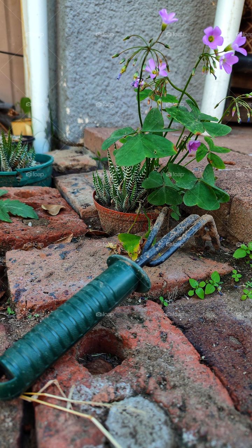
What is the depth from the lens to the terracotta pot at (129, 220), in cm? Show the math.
Edges: (92, 194), (158, 216)
Real span across the line of sight ≈ 8.8 cm
Apparent span = √((158 - 92)² + (216 - 194)²) = 70 px
Focal length ≈ 410 px
Depth = focal length · real span / apparent span = 410 · 8.8 / 70 = 51.5 cm
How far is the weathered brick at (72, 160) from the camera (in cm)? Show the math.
Edges: (52, 165), (96, 161)
Real span across the line of sight ≈ 9.2 cm
Apparent span = √((96 - 52)² + (165 - 161)²) = 44 px
Depth = focal length · real span / apparent span = 410 · 9.2 / 44 = 85.7 cm
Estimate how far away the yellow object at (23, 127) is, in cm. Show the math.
Edges: (11, 127), (31, 127)
Real span across the line of sight ≈ 4.8 cm
Apparent span = 31 - 11 = 20 px
Depth = focal length · real span / apparent span = 410 · 4.8 / 20 = 98.4 cm
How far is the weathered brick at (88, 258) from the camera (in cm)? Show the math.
Edges: (9, 293), (225, 263)
Real span across the line of sight ≈ 24.9 cm
Apparent span = √((225 - 9)² + (293 - 263)²) = 218 px
Depth = focal length · real span / apparent span = 410 · 24.9 / 218 = 46.8 cm
